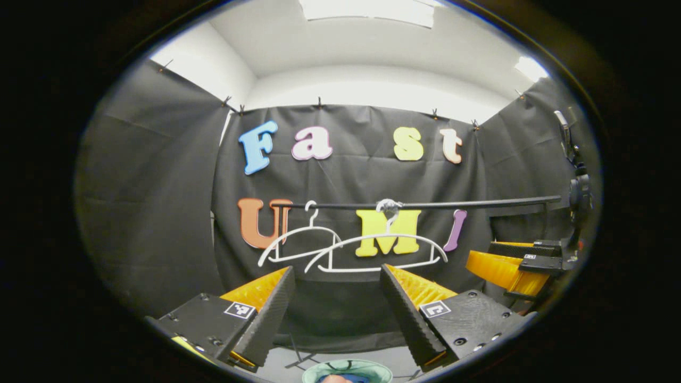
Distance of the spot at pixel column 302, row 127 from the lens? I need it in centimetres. 80.8 cm.
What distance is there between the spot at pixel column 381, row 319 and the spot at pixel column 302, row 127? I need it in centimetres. 125.6 cm.
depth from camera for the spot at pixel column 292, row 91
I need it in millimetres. 1337 mm.
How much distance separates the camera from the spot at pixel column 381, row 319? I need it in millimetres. 685 mm.
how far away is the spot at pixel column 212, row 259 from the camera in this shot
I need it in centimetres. 65.0 cm.
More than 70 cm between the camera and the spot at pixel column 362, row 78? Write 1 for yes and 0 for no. 1
